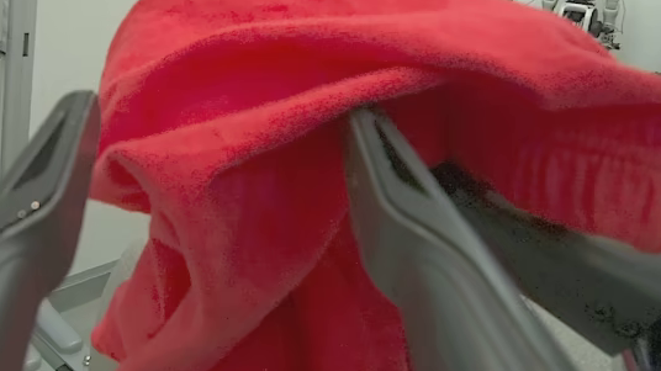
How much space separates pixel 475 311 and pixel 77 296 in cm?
103.6

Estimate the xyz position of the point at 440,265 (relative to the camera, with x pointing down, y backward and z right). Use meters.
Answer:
(0.009, -0.079, 0.013)

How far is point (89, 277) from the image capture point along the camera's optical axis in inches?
40.20

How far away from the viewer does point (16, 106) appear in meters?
0.801

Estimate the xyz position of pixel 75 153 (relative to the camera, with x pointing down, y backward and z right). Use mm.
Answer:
(-4, -85, -38)

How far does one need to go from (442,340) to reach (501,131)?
0.062 meters

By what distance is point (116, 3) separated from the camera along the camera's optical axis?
0.878 m

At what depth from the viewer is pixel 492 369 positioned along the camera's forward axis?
70 millimetres

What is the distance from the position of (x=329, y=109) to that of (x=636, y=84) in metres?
0.049

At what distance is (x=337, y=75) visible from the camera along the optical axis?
0.105 meters

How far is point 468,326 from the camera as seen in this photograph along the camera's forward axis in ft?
0.240

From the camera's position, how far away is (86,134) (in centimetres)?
9.0

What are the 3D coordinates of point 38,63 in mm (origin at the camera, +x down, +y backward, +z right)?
(-172, -805, -420)

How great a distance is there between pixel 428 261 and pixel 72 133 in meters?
0.054

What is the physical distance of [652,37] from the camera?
380.7cm

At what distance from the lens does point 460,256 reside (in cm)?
8.0

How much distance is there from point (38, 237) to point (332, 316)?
70 mm

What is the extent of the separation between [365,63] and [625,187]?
50 mm
